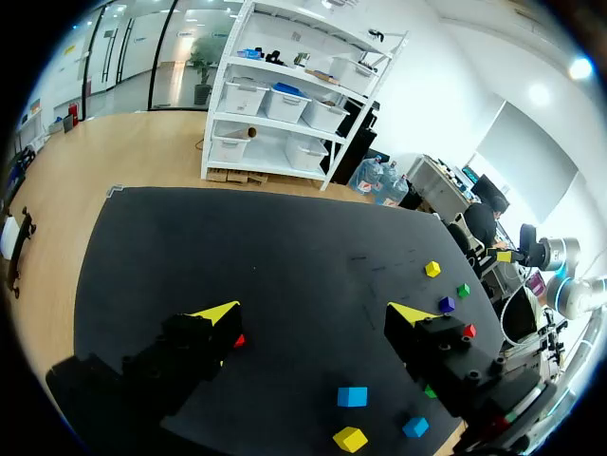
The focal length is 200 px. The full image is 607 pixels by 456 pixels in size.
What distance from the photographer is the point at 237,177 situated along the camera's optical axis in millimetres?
1498

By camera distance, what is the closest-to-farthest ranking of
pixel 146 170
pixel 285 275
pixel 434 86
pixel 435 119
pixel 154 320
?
pixel 154 320
pixel 285 275
pixel 146 170
pixel 434 86
pixel 435 119

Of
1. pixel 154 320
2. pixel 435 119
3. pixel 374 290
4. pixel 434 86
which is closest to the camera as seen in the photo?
pixel 154 320

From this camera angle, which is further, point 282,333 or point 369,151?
point 369,151

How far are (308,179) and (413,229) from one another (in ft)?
4.89

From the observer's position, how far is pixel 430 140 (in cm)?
239.1

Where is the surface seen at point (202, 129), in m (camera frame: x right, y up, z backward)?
(-1.303, 1.213, -1.877)

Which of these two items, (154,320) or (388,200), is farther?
(388,200)

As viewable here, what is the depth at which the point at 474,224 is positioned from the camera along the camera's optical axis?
152.3 cm

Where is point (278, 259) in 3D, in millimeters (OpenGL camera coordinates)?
(-58, -47, -335)

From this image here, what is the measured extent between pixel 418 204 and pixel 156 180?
272.9cm

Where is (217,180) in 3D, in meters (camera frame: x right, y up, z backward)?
(-0.765, 0.420, -1.443)

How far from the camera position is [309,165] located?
1696 millimetres

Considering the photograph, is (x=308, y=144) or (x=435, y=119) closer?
(x=308, y=144)

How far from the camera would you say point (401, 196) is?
1971 millimetres

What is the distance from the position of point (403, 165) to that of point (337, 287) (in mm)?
2933

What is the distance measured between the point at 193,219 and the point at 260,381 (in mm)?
280

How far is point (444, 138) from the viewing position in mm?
2375

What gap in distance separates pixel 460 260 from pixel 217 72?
5.345 feet

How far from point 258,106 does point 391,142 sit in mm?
1929

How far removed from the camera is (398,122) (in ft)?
6.97

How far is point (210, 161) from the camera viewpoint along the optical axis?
4.349 feet

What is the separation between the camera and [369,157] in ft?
7.44
